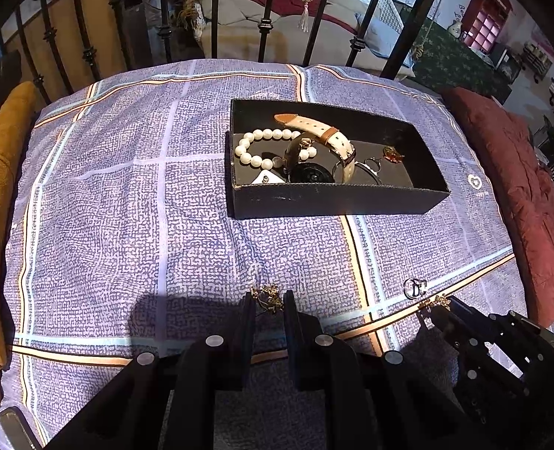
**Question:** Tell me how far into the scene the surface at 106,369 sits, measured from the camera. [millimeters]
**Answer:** 95 mm

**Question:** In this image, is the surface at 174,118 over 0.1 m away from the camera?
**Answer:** Yes

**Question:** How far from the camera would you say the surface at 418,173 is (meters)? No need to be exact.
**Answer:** 0.22 m

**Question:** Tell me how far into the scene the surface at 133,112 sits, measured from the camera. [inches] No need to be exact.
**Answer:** 8 in

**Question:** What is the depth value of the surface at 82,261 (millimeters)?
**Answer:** 127 mm

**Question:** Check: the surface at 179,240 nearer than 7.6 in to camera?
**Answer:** Yes

